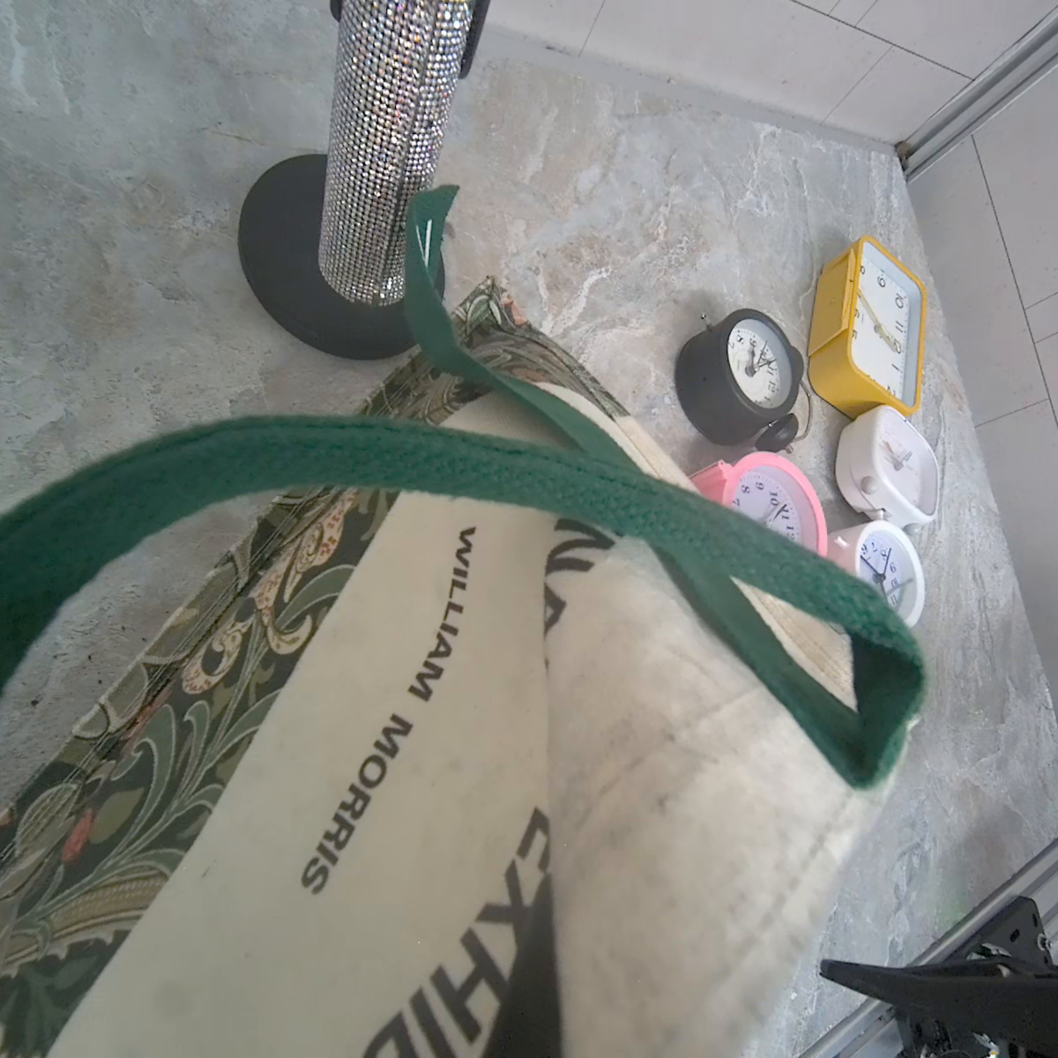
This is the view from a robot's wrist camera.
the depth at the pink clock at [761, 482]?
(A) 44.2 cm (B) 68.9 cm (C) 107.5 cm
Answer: A
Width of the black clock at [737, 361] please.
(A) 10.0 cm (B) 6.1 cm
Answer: A
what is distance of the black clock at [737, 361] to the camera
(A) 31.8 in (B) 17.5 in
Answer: B
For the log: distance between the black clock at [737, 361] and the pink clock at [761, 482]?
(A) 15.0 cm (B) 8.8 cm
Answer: B
